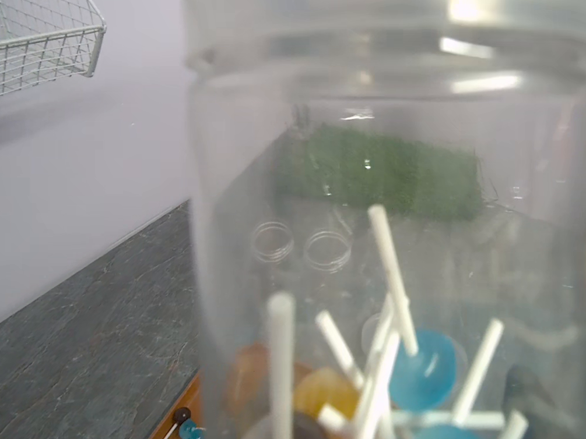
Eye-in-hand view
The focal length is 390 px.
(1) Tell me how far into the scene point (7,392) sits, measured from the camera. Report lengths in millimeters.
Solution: 480 millimeters
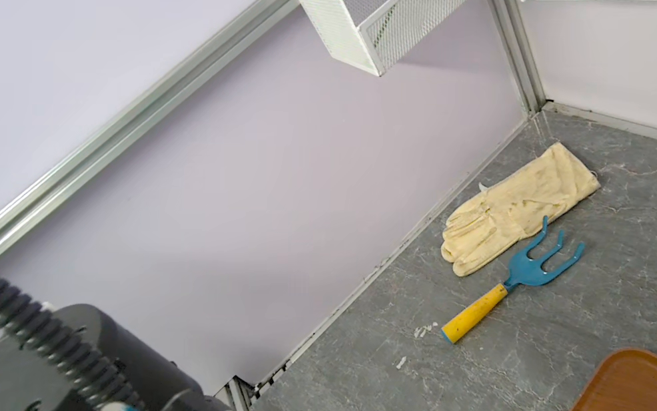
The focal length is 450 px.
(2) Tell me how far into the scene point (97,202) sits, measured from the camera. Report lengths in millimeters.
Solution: 626 millimeters
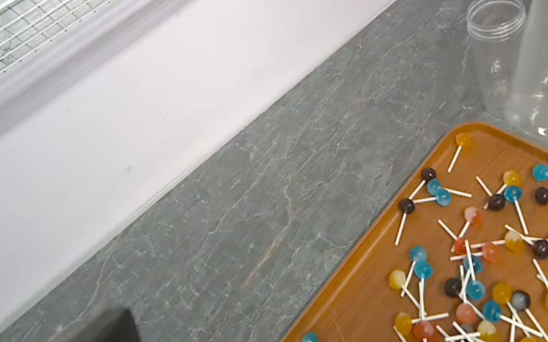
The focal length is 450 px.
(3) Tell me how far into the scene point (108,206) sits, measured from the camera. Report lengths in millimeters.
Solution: 664 millimeters
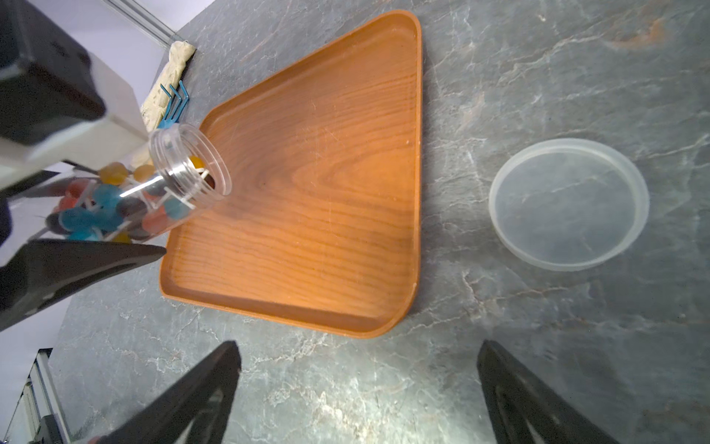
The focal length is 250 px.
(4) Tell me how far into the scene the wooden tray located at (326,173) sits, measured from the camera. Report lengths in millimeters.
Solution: 199 millimeters
